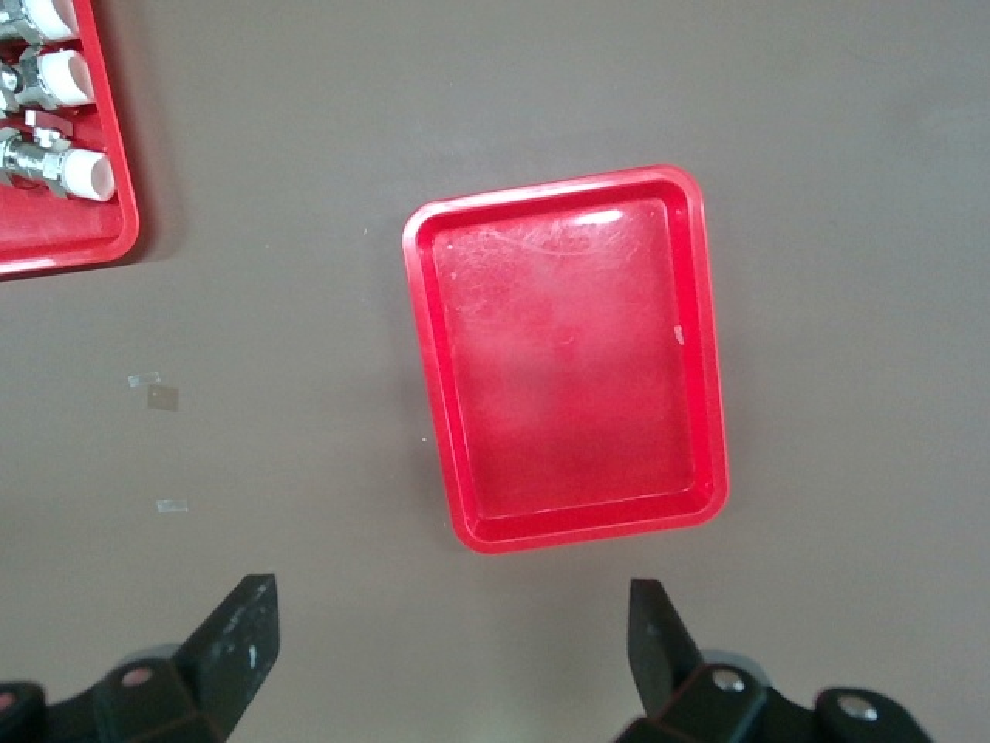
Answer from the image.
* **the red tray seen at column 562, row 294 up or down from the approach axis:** up
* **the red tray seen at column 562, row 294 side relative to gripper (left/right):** right
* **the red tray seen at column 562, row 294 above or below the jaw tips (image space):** above
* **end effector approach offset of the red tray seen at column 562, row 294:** 40.7cm
